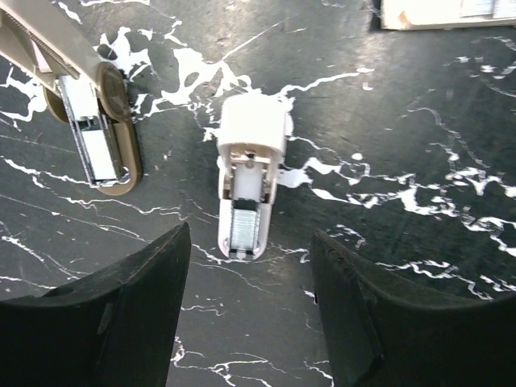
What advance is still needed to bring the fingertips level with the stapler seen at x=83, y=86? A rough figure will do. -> 2 inches.
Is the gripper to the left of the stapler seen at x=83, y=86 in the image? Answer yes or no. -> No.
